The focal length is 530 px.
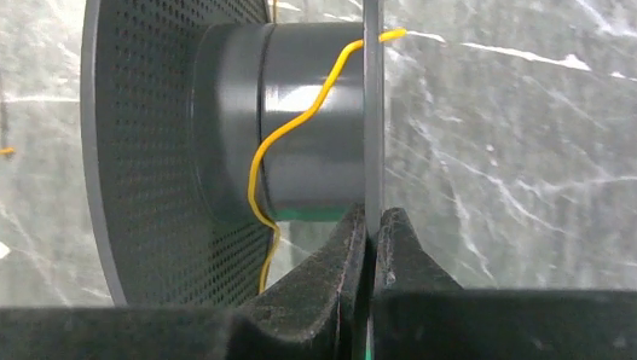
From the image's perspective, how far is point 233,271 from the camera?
0.21 m

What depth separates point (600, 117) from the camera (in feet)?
1.18

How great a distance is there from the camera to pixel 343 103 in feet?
0.58

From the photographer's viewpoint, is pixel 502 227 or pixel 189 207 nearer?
pixel 189 207

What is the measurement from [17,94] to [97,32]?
0.23 meters

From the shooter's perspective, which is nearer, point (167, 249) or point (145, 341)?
point (145, 341)

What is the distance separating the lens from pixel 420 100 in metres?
0.35

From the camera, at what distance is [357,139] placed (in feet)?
0.58

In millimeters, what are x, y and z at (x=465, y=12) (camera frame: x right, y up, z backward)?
(102, 117, -350)

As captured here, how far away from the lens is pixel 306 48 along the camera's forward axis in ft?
0.61

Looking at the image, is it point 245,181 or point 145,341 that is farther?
point 245,181

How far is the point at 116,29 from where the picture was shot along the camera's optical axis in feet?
0.47

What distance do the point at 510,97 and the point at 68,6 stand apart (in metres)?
0.29

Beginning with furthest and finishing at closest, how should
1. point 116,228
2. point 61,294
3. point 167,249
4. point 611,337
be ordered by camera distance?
point 61,294
point 167,249
point 116,228
point 611,337

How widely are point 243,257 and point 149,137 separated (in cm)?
7.7

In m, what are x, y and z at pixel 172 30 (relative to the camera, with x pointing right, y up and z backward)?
(-0.046, 0.047, -0.172)

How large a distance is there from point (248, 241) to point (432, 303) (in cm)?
19.7

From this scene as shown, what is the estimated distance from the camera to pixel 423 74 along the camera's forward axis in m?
0.35

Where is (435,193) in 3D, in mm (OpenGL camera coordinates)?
(80, -9, -351)

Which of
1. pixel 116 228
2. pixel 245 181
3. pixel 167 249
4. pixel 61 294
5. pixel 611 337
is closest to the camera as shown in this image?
pixel 611 337

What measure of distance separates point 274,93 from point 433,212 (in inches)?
7.87

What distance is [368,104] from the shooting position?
120mm

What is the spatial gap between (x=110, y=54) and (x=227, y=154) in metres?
0.06
